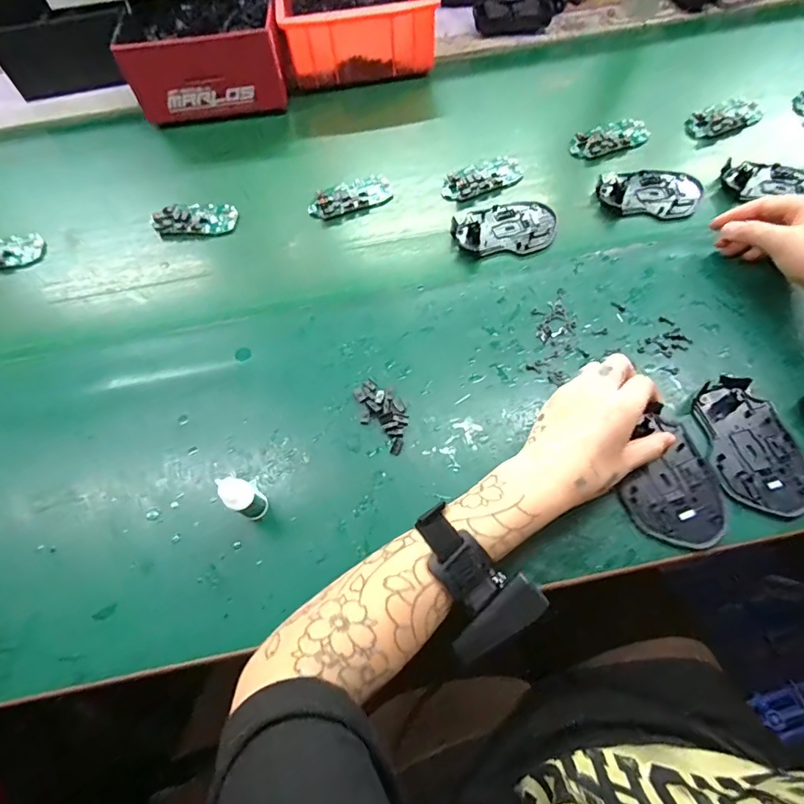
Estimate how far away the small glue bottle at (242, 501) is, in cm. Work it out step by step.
Edges: (215, 481), (268, 508)
True span ≈ 4.6 cm
Span in pixels = √((268 - 215)² + (508 - 481)²) = 59 px
Focal length ≈ 470 px
Distance = focal length · true span / span in pixels = 470 · 4.6 / 59 = 36.6 cm
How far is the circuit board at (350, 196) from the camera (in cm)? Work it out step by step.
Edges: (308, 210), (391, 186)
True span ≈ 10.1 cm
Span in pixels = √((391 - 308)² + (210 - 186)²) = 86 px
Distance = focal length · true span / span in pixels = 470 · 10.1 / 86 = 55.2 cm
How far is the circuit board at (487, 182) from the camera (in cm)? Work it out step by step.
Edges: (441, 192), (520, 166)
True span ≈ 9.8 cm
Span in pixels = √((520 - 441)² + (192 - 166)²) = 83 px
Distance = focal length · true span / span in pixels = 470 · 9.8 / 83 = 55.5 cm
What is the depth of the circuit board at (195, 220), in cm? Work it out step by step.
Edges: (151, 220), (238, 220)
True span ≈ 10.0 cm
Span in pixels = 238 - 151 = 87 px
Distance = focal length · true span / span in pixels = 470 · 10.0 / 87 = 54.0 cm
